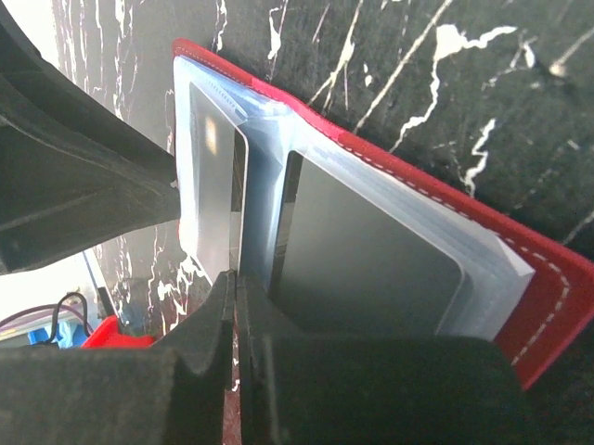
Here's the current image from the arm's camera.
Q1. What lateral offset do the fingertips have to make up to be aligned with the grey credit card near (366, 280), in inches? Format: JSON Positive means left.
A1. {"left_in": -1.3}

